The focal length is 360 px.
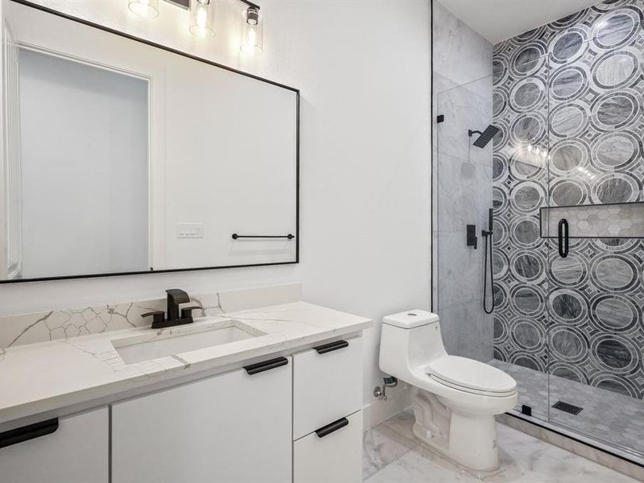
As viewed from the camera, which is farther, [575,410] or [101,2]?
[575,410]

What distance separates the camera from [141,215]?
132cm

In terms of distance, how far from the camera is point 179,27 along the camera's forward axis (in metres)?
1.41

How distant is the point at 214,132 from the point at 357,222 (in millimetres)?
936

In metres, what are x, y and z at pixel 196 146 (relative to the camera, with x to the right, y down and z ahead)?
(-0.50, -0.38, 1.44)

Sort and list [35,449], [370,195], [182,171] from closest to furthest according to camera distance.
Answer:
[35,449]
[182,171]
[370,195]

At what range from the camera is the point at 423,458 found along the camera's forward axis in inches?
75.1

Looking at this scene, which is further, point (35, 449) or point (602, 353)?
point (602, 353)

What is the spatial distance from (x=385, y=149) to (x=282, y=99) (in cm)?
81

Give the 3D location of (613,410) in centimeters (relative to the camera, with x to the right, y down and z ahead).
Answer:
(187, 108, 228)

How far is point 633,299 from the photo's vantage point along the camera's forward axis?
242cm

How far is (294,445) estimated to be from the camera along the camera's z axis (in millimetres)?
1173

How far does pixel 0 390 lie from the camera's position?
0.78 m

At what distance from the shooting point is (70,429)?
78 cm

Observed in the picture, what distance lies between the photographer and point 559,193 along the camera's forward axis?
8.79ft

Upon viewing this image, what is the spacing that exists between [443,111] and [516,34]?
1.13m

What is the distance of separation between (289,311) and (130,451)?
2.55ft

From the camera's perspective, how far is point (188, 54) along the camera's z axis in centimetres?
142

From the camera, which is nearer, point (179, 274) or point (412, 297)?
point (179, 274)

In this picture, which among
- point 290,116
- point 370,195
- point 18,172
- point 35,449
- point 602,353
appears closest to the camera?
point 35,449

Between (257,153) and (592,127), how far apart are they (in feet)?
7.98

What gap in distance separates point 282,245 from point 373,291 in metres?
0.74

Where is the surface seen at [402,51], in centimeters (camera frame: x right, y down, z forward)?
(53, -124, 236)
